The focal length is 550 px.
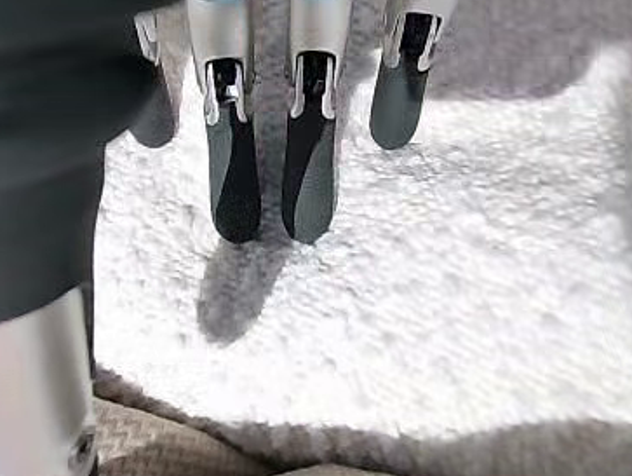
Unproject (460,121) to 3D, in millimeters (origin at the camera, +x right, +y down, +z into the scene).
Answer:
(42, -34, 171)

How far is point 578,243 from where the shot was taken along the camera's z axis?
16.5 centimetres

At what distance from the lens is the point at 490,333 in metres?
0.16

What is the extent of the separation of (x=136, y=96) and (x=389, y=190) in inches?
4.68

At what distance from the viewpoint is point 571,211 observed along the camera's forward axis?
0.17 metres

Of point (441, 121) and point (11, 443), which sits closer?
point (11, 443)

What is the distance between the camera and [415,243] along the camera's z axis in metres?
0.17

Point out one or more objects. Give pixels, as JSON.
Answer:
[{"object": "textured sheet", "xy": [490, 276]}]

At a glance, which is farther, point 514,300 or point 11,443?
point 514,300

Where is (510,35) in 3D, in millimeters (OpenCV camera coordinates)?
(56, -59, 173)

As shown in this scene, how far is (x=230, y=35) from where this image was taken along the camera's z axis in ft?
0.42

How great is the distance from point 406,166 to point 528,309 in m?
0.05

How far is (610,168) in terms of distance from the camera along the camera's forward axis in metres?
0.17

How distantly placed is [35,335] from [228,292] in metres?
0.10

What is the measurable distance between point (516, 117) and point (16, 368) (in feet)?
0.50

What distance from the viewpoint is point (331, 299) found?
0.16 metres

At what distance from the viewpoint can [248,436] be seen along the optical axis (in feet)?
0.50
